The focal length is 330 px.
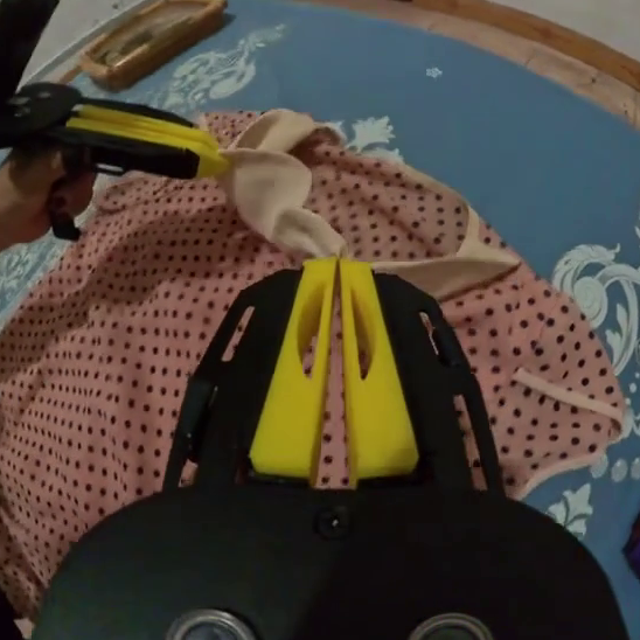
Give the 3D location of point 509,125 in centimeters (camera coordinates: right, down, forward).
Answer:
(32.8, -32.4, 43.6)

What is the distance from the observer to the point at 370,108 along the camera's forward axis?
503mm

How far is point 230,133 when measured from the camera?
0.500 metres

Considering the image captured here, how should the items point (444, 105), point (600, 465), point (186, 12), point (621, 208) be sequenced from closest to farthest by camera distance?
point (600, 465)
point (621, 208)
point (444, 105)
point (186, 12)

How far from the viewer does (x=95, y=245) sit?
49.6cm

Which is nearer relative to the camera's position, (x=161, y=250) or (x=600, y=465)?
(x=600, y=465)

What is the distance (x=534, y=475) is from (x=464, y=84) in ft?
2.136

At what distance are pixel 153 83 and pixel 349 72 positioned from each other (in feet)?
1.947

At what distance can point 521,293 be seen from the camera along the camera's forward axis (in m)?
0.335

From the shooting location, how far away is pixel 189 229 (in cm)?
47.0

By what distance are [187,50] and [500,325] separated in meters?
1.119

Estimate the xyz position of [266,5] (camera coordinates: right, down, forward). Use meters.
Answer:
(-0.201, -1.064, 0.779)

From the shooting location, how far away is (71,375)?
41.4cm

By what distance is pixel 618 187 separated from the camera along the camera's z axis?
0.366 m

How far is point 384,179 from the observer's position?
0.426m

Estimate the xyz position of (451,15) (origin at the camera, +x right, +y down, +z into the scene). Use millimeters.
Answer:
(1103, -2511, 1826)

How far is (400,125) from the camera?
47.6cm

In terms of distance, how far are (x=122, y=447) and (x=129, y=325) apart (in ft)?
0.555

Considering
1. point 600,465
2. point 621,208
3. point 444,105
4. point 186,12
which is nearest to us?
point 600,465

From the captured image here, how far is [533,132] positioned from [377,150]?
28.2 cm

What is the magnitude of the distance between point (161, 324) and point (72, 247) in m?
0.286

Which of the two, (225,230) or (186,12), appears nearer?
(225,230)
